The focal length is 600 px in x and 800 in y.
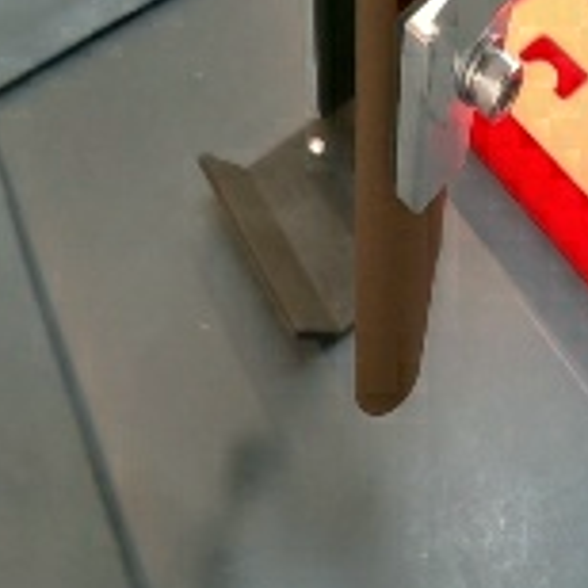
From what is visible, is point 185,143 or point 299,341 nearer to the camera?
point 299,341

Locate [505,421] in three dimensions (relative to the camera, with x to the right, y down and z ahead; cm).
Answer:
(12.1, 5.5, 33.3)

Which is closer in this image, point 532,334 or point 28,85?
point 532,334

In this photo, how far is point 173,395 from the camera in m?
0.371

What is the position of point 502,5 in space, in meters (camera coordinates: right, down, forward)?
(0.036, -0.037, 0.098)

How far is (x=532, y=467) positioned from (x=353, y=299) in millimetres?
127

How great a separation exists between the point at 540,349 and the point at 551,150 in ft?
0.294

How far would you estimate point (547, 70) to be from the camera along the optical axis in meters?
0.363

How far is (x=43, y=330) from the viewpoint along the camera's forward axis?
0.392 metres

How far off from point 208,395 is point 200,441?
0.022m

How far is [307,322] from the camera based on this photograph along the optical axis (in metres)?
0.345

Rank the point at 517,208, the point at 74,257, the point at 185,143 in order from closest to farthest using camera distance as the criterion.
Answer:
the point at 517,208
the point at 74,257
the point at 185,143

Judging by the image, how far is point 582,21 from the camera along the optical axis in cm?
37.5

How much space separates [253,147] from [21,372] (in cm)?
18.7

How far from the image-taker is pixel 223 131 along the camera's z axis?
0.448m

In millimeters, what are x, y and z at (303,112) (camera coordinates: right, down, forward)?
(8, -103, 445)

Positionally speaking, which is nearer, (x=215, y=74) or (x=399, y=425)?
(x=399, y=425)

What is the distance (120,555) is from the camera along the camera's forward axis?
0.338 meters

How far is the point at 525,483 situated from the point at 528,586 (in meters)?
0.040

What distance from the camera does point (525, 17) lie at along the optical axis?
1.258ft

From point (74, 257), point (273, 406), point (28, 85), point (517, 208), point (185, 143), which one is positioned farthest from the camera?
point (28, 85)

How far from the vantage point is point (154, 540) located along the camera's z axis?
1.114 ft

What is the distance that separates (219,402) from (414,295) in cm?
19.9
